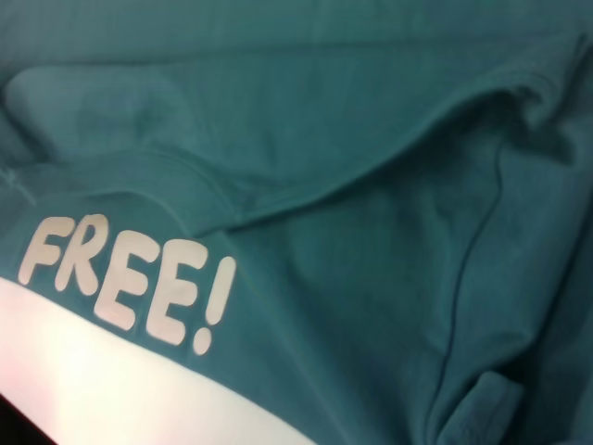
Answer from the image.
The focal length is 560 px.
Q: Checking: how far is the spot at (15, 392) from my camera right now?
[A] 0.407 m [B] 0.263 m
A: A
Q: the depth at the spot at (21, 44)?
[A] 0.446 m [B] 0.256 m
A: A
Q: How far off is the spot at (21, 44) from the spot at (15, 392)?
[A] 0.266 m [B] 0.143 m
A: A
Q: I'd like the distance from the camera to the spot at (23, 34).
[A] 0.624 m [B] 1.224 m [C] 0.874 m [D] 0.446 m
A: D
